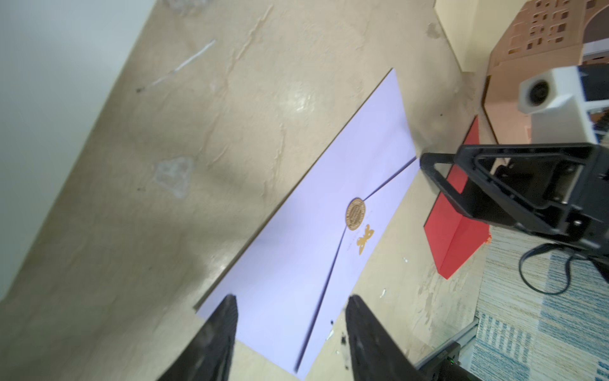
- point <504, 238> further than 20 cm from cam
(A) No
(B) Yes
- B
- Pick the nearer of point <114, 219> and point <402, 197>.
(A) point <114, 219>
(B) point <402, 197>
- A
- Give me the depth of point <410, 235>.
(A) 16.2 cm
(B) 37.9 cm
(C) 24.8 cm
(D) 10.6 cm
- C
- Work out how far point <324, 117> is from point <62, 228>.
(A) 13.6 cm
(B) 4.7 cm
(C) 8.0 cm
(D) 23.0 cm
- A
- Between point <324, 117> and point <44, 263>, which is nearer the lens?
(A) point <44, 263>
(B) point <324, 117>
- A
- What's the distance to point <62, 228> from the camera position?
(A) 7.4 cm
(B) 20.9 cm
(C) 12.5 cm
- A
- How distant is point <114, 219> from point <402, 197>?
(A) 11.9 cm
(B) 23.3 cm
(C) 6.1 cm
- B
